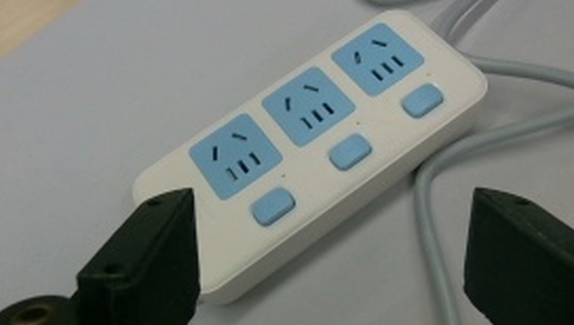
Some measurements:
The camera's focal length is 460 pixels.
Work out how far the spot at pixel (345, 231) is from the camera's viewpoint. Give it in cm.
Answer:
22.2
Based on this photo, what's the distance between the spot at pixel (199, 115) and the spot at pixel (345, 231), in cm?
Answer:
10.8
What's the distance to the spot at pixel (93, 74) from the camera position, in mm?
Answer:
293
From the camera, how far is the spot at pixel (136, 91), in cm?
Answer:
28.1
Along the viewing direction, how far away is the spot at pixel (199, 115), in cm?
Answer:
26.6
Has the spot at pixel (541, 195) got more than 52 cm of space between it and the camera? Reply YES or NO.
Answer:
NO.
